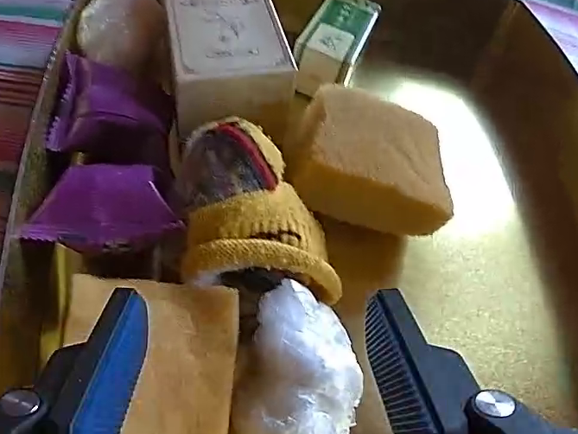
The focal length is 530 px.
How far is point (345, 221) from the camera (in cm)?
22.3
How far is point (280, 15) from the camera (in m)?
0.322
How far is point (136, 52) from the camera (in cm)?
24.8
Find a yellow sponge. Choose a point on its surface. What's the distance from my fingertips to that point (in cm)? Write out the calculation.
Where the fingertips would meet: at (254, 297), depth ~ 13.1 cm
Yellow sponge: at (365, 157), depth ~ 21.7 cm
Forward = object depth - fingertip depth = 21.7 - 13.1 = 8.6 cm
Right of the fingertips ~ 4.5 cm
Down from the fingertips ~ -3.5 cm
Distance = sqrt(forward**2 + right**2 + down**2) = sqrt(8.6**2 + 4.5**2 + (-3.5)**2) = 10.3 cm
